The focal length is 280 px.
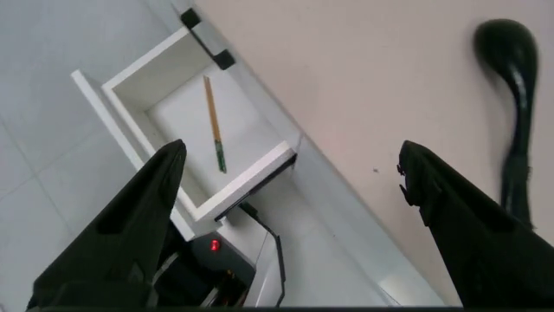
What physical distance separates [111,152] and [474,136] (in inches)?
45.16

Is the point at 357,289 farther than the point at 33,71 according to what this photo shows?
No

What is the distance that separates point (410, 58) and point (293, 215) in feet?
2.55

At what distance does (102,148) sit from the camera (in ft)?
3.52

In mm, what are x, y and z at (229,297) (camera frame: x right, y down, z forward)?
(-128, 413, 819)

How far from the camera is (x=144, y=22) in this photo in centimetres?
111.7

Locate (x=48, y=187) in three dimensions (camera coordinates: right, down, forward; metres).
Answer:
(-0.868, 0.123, 1.083)

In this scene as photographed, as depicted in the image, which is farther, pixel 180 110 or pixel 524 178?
pixel 180 110

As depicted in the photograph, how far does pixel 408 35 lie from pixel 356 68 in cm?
5.6

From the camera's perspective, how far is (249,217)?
0.76m

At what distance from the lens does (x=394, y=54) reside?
238 millimetres

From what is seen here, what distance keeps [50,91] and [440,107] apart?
4.576 ft

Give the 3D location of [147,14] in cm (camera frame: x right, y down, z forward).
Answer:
(-50.4, -56.7, 112.1)

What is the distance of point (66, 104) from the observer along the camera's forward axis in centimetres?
111.7

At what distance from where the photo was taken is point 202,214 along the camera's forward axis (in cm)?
49.9

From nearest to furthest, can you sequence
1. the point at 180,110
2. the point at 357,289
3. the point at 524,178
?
the point at 524,178
the point at 180,110
the point at 357,289

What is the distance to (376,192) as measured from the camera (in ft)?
0.71

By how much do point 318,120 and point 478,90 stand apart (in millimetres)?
136

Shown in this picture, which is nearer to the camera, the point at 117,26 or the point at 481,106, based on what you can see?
the point at 481,106

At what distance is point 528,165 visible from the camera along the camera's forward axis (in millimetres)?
203

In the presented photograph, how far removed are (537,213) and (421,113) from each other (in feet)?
0.37

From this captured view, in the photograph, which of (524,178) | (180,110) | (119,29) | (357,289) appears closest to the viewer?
(524,178)

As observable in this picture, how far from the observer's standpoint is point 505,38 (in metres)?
0.21
